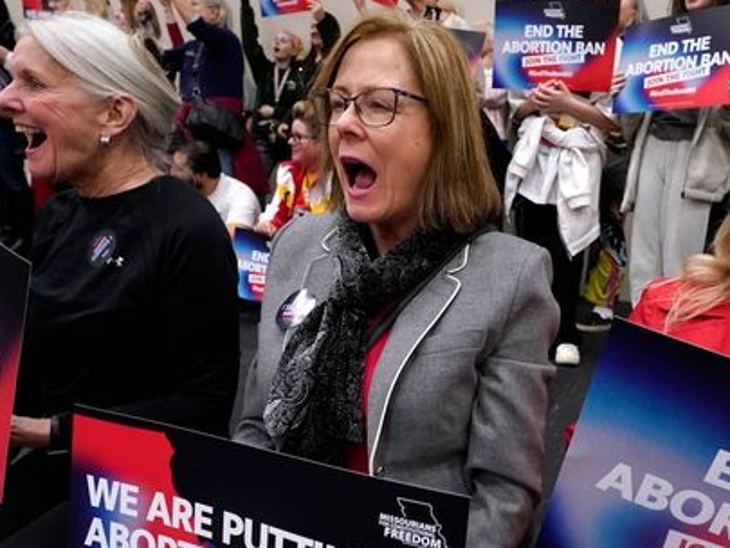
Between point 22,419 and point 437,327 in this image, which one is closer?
point 437,327

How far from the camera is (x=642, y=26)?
251 centimetres

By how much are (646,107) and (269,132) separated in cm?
407

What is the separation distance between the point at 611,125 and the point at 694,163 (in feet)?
1.90

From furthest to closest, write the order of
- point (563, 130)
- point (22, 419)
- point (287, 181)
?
point (287, 181), point (563, 130), point (22, 419)

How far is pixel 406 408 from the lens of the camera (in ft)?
3.71

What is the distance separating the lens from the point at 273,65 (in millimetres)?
6413

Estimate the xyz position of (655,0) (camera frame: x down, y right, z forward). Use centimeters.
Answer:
(-214, 227, 467)

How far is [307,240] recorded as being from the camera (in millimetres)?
1479

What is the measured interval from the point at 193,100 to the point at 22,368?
376 cm

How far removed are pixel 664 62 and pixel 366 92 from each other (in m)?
1.77

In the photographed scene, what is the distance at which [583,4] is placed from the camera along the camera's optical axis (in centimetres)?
261

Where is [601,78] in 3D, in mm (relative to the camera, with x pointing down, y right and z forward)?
(-864, 1044, 2672)

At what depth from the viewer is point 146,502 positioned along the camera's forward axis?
3.27 feet

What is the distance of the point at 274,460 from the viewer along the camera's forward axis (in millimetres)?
871

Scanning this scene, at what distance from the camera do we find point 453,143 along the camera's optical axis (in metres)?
1.25

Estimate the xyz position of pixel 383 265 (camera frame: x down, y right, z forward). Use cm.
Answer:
(-1, 4, 122)

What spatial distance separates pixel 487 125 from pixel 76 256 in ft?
8.12

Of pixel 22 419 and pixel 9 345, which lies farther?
pixel 22 419

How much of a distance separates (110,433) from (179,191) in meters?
0.82

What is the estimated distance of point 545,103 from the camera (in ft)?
9.33

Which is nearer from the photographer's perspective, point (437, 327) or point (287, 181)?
point (437, 327)

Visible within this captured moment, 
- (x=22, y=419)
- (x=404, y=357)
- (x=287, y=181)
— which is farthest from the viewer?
(x=287, y=181)
